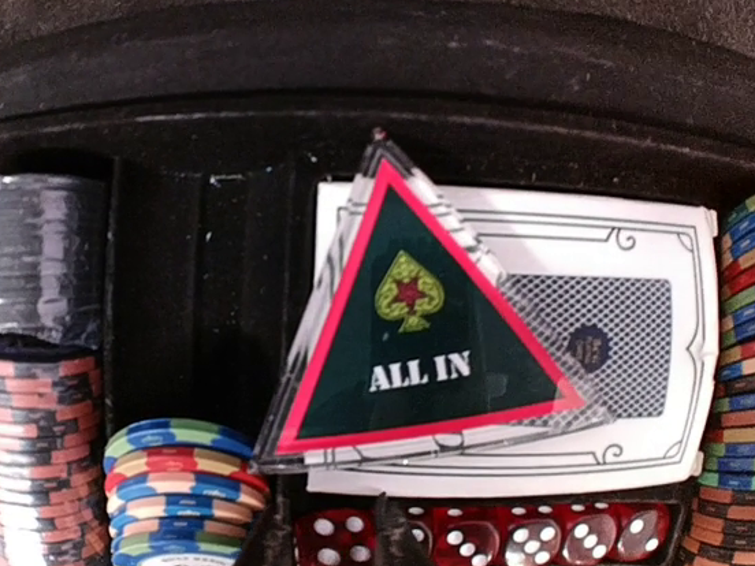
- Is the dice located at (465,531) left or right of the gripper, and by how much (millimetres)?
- 31 millimetres right
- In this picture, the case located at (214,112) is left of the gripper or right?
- left
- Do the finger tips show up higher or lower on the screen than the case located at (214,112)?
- lower
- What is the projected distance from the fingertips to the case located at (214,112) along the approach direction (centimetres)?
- about 2.3 centimetres
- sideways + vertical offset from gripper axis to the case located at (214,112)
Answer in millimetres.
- 22 millimetres left / 82 millimetres up
